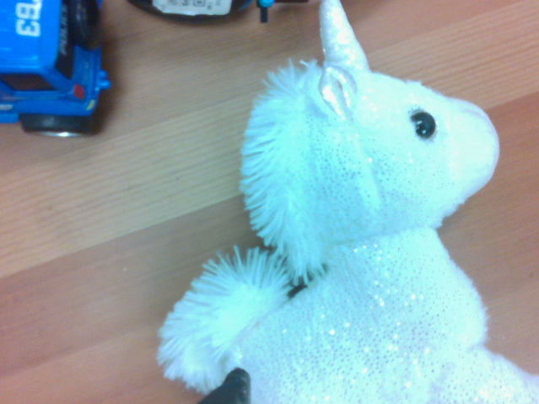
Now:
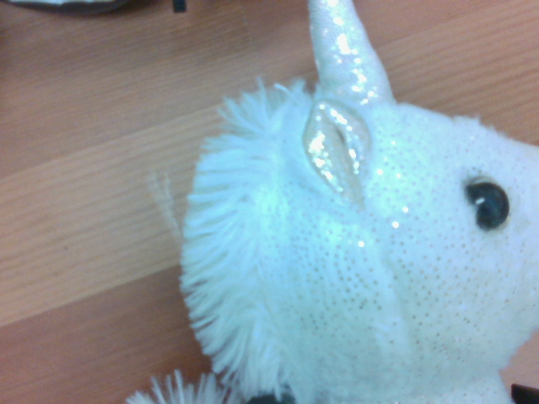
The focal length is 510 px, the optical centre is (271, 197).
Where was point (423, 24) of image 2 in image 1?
[411, 34]
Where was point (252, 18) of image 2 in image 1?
[302, 28]
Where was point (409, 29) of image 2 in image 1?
[403, 37]
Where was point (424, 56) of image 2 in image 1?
[413, 54]
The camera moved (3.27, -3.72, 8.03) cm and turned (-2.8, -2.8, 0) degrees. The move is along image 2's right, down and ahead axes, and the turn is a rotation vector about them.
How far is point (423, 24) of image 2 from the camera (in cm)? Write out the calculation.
Same point in image 1: (411, 34)
Lens distortion: small
Without the rotation = (411, 34) rotated by (2.8, 2.8, 0) degrees = (441, 3)
Disparity in y = 3 - 24 = -21 px
Pixels from centre = 3 - 197 = -194 px
Depth = (focal length · move down - pixels from centre · move ahead) / disparity = (510 · (-3.72) - (-194) · 8.03) / (-21) = (-1897.2 - (-1557.82)) / (-21) = -339.38 / (-21) = 16.2 cm
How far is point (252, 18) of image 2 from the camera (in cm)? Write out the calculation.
Same point in image 1: (302, 28)
Lens distortion: small
Without the rotation = (302, 28) rotated by (2.8, 2.8, 0) degrees = (328, -1)
Disparity in x = 328 - 252 = 76 px
Pixels from centre = 328 - 271 = 57 px
Depth = (focal length · move right - pixels from centre · move ahead) / disparity = (510 · 3.27 - 57 · 8.03) / 76 = (1667.7 - 457.71) / 76 = 1209.99 / 76 = 15.9 cm
